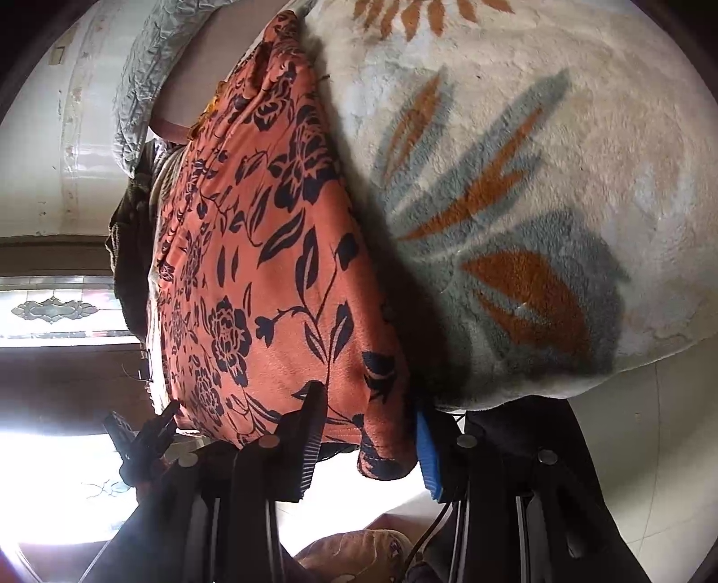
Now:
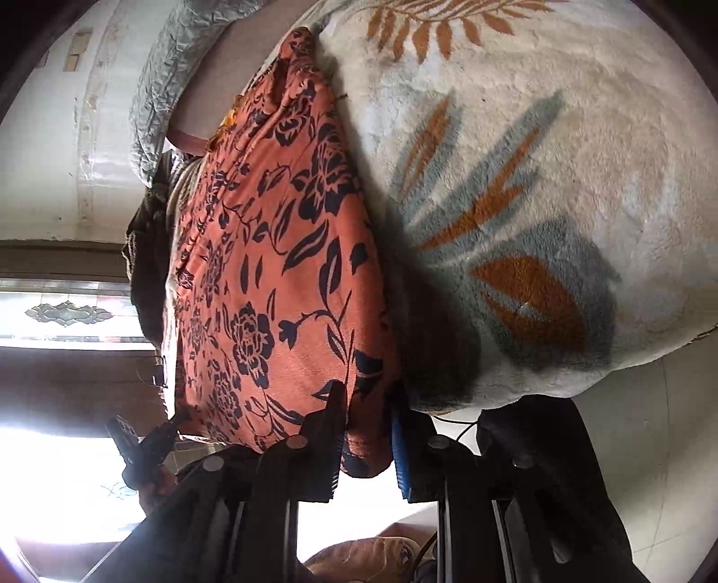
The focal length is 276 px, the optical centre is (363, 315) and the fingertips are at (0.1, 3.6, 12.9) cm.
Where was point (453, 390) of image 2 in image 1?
[440, 393]
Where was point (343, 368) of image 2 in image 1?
[323, 369]
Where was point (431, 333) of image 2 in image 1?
[417, 333]
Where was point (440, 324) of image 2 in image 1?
[426, 324]
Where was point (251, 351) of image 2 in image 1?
[229, 348]
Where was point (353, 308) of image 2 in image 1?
[334, 304]
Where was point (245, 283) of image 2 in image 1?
[222, 276]
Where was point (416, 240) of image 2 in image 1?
[400, 230]
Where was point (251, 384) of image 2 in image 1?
[231, 382]
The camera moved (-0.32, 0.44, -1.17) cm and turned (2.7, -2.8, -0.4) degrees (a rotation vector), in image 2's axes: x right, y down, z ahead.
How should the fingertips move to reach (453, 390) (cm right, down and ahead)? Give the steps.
Match in image 1: (440, 393)
Lens distortion: small
With the camera's turn undone = (440, 393) rotated by (-2.7, 2.8, 0.4) degrees = (455, 409)
Shift in y = 409 − 390 = 19 px
Pixels from centre = 409 − 315 = 94 px
Depth = (focal length × move down − pixels from centre × move ahead) ÷ shift = (276 × 0.44 − 94 × (-1.17)) ÷ 19 = (121.44 − (-109.98)) ÷ 19 = 231.42 ÷ 19 = 12.2 cm
Right of the camera ≈ 4.2 cm
Down from the camera ≈ 3.6 cm
Offset = (right, down, depth) − fingertips = (4.2, 3.6, 12.2) − (0.1, 3.6, 12.9) = (4.1, 0.0, -0.7) cm
Between the fingers? maybe
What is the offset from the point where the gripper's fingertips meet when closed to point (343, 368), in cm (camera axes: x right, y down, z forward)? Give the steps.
Match in image 1: (323, 369)
Lens distortion: small
With the camera's turn undone = (323, 369) rotated by (-2.7, 2.8, 0.4) degrees = (336, 382)
Shift in y = 382 − 368 = 14 px
Pixels from centre = 382 − 315 = 67 px
Depth = (focal length × move down − pixels from centre × move ahead) ÷ shift = (276 × 0.44 − 67 × (-1.17)) ÷ 14 = (121.44 − (-78.39)) ÷ 14 = 199.83 ÷ 14 = 14.3 cm
Right of the camera = (x − centre x) × depth ÷ focal length = (343 − 363) × 14.3 ÷ 276 = -1.0 cm
Down from the camera = (y − centre y) × depth ÷ focal length = (368 − 315) × 14.3 ÷ 276 = 2.7 cm
Offset = (right, down, depth) − fingertips = (-1.0, 2.7, 14.3) − (0.1, 3.6, 12.9) = (-1.1, -0.9, 1.4) cm
Between the fingers? maybe
